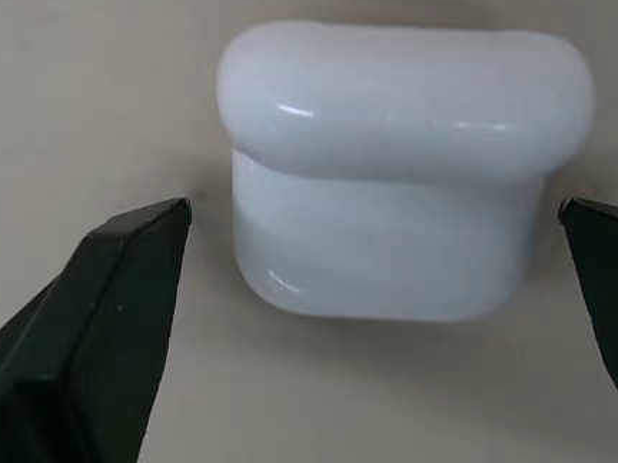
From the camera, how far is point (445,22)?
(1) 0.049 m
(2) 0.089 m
(2) 0.089 m
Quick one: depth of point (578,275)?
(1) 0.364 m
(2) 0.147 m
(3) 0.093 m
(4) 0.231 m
(3) 0.093 m
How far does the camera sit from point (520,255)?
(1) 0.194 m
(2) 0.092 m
(2) 0.092 m
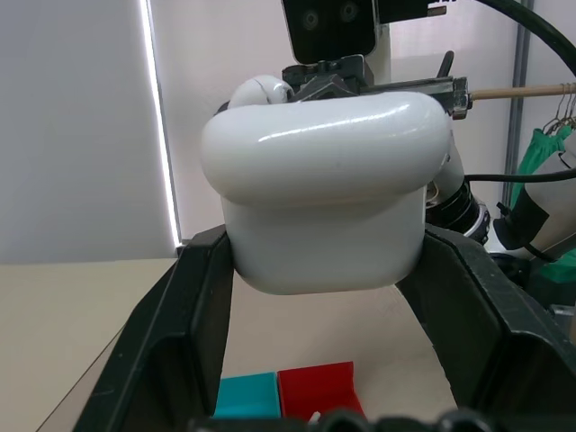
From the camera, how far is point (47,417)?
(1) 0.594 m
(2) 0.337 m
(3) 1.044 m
(2) 0.337 m
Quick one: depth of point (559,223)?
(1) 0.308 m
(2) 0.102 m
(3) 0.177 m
(1) 0.308 m
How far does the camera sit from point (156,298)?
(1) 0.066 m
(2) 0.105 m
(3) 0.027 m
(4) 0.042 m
(1) 0.066 m
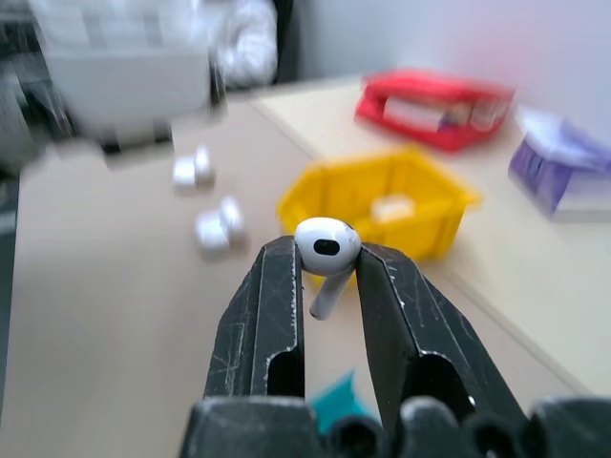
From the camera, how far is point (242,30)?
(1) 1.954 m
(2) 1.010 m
(2) 1.010 m
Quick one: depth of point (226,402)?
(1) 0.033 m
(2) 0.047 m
(2) 0.047 m
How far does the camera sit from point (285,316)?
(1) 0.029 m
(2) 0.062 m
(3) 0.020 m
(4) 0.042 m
(2) 0.062 m
